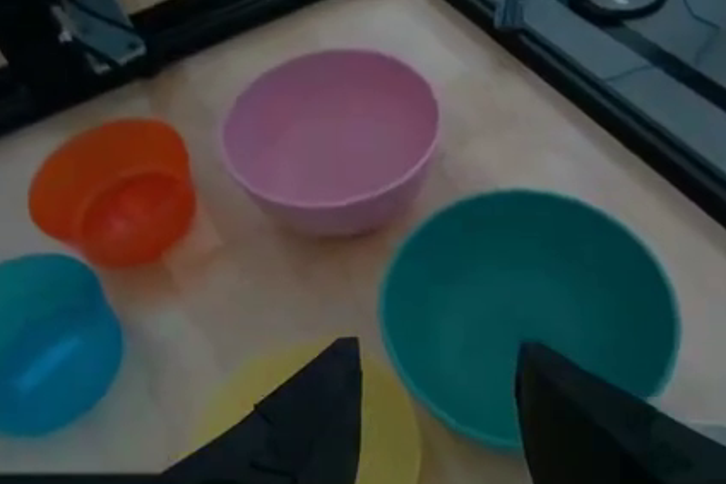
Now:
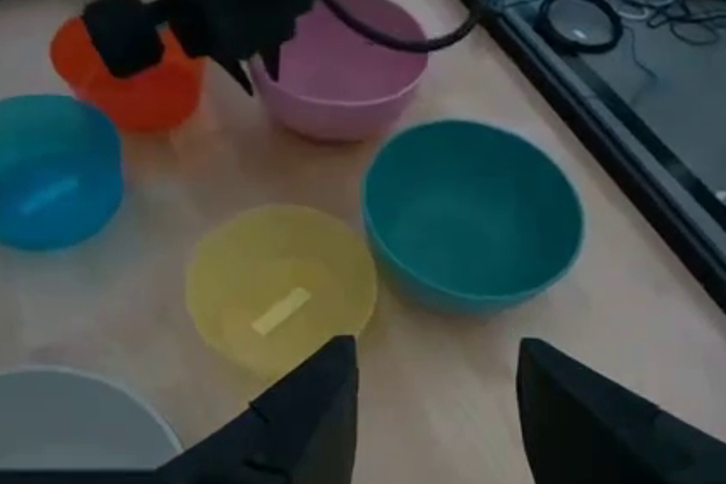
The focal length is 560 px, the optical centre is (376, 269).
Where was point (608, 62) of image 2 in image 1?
[659, 23]
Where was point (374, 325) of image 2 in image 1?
[428, 465]
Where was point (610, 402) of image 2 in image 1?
on the gripper
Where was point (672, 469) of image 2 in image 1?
on the gripper
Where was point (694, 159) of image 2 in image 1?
out of view
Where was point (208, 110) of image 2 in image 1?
[206, 222]
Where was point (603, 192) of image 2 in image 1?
[690, 224]
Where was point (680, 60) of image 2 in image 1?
out of view
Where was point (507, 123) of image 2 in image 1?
[552, 161]
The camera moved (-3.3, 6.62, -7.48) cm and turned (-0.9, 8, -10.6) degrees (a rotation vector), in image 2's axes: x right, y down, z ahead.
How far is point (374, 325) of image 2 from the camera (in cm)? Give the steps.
In image 1: (428, 465)
Lens distortion: small
With the camera's turn undone = (428, 465) rotated by (0.9, -8, 10.6) degrees = (314, 454)
Disparity in y = 454 - 325 = 129 px
Pixels from centre = 454 - 269 = 185 px
Depth = (focal length * move down - pixels from centre * move ahead) / disparity = (560 * 6.62 - 185 * (-7.48)) / 129 = (3707.2 - (-1383.8)) / 129 = 5091 / 129 = 39.5 cm
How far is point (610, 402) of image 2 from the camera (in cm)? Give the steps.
In image 1: it moves with the camera, so can't triangulate
Depth by eye ~ 7.7 cm
